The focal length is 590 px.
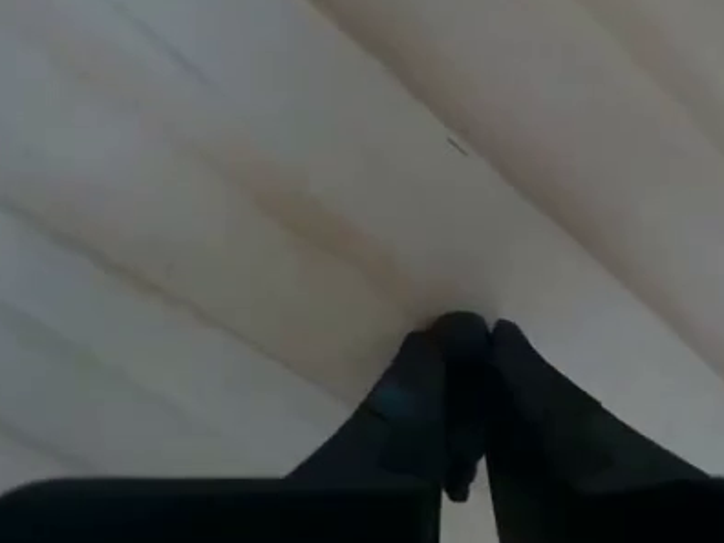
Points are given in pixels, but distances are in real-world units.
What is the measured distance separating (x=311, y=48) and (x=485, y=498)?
3.74 inches

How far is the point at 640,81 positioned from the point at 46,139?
0.099 m

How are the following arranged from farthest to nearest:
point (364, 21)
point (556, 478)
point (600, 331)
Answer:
1. point (600, 331)
2. point (364, 21)
3. point (556, 478)

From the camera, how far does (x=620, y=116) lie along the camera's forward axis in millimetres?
100

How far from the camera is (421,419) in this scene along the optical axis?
71mm

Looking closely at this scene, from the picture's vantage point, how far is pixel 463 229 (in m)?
0.105

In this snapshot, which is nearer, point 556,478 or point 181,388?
point 556,478

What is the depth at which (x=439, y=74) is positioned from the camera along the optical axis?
96mm

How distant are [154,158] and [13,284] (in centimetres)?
3.3

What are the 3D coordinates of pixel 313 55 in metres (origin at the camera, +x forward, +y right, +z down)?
(0.094, -0.008, -0.035)

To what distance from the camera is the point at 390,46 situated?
0.094 meters

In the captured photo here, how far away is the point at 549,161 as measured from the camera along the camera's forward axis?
102 mm

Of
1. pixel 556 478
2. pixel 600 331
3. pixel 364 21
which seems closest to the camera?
pixel 556 478

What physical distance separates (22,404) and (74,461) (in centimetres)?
1.4

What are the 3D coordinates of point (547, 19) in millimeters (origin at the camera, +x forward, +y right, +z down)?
(94, 31, -41)

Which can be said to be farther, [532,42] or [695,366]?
[695,366]

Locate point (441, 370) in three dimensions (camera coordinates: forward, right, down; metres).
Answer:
(0.087, 0.012, 0.014)

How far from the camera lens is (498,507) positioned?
0.280ft

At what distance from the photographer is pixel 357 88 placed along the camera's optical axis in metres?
0.096

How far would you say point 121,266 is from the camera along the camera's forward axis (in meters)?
0.104

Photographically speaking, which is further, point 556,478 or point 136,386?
point 136,386

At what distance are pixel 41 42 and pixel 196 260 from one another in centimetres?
4.1
